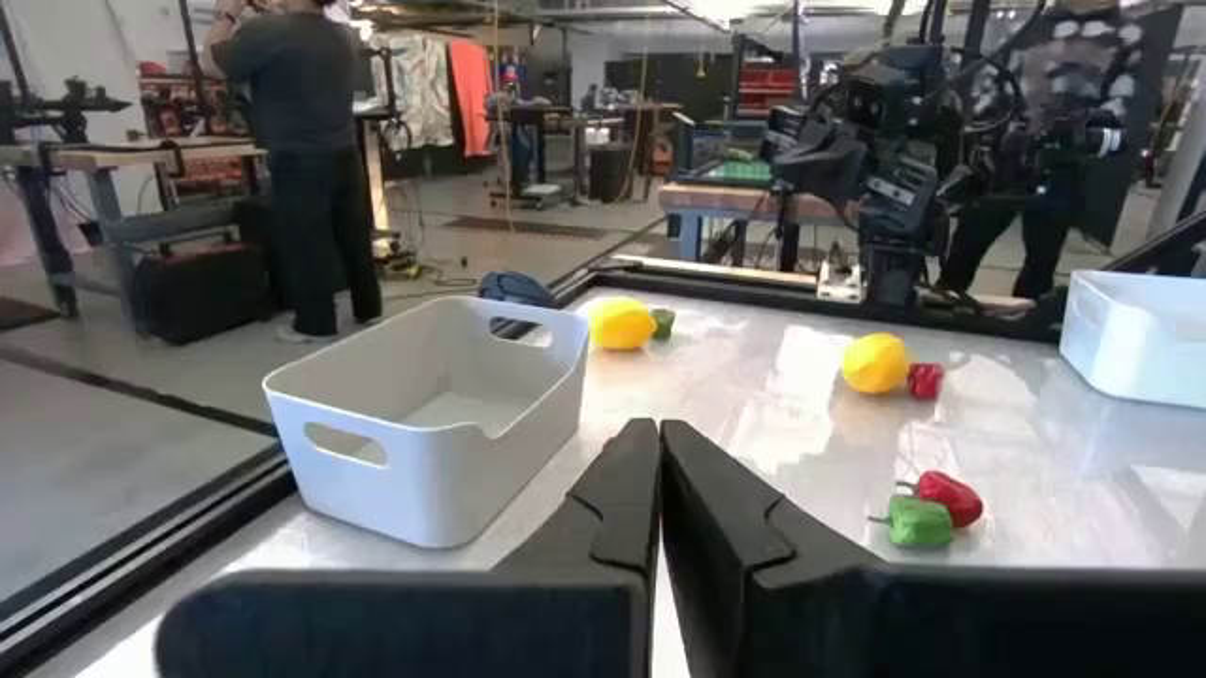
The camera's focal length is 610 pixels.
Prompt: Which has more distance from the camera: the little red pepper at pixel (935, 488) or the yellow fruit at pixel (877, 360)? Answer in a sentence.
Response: Depth comparison of the yellow fruit at pixel (877, 360) and the little red pepper at pixel (935, 488): the farther is the yellow fruit.

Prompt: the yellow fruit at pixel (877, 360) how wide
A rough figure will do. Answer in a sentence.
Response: The span of the yellow fruit at pixel (877, 360) from edge to edge is 5 centimetres.

